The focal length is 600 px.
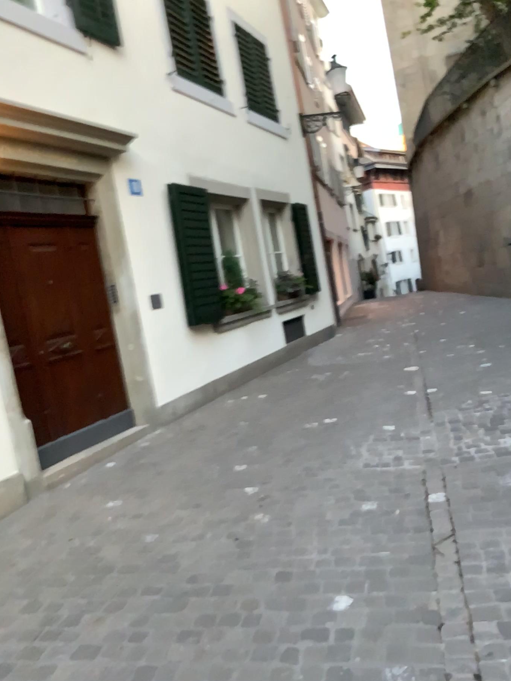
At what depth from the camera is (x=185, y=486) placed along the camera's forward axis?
3979mm

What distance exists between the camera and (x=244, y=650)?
222cm

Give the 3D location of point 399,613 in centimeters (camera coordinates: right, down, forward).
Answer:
(55, 104, 230)

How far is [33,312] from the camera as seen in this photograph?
4.64 m

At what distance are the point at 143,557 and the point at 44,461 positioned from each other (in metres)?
1.88

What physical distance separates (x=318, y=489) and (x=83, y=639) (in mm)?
1660

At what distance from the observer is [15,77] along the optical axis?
14.5 ft

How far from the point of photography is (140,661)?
2.24m

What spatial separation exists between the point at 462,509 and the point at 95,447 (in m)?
3.04

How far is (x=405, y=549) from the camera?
2.80 m

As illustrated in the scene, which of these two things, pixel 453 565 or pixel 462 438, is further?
pixel 462 438

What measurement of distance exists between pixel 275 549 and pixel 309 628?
68 centimetres

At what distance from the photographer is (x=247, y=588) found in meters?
2.63

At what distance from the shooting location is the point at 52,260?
4855 mm

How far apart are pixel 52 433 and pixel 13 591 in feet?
6.44

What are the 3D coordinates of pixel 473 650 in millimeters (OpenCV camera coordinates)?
(737, 1048, 2056)

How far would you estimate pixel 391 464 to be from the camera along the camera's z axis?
12.9 ft

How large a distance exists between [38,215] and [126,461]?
2.04 meters

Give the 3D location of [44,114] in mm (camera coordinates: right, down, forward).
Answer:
(-1555, -1666, 4436)
